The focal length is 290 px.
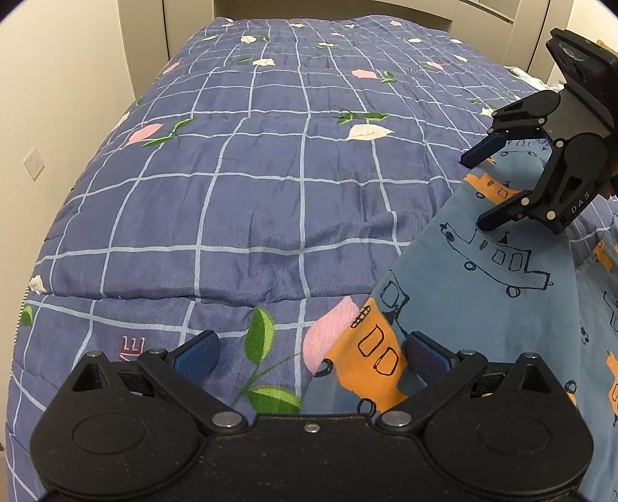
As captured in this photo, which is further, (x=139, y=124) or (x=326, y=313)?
(x=139, y=124)

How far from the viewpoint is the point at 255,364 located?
0.451 ft

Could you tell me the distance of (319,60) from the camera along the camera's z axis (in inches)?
16.31

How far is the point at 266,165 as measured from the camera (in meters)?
0.218

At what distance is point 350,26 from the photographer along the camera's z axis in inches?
29.00

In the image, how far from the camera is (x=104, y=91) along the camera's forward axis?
0.939 meters

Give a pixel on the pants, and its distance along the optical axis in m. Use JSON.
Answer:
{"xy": [482, 309], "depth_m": 0.164}

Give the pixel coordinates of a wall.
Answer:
(58, 96)

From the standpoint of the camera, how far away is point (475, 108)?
37.2 centimetres

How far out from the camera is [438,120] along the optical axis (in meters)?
0.313

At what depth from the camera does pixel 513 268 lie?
181mm

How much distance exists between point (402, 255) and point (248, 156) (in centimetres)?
14.4

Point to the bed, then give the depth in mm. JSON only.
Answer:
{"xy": [270, 173], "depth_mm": 212}

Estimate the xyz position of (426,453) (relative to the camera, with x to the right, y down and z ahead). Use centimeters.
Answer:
(2.3, 3.9, 4.7)

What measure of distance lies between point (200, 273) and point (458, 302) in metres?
0.159

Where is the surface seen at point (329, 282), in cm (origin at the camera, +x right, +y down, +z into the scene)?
(0.9, 0.9, 16.6)

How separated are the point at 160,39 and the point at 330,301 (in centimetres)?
172.1

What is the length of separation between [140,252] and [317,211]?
0.122 m

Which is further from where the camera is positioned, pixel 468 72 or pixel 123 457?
pixel 468 72

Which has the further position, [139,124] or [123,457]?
[139,124]
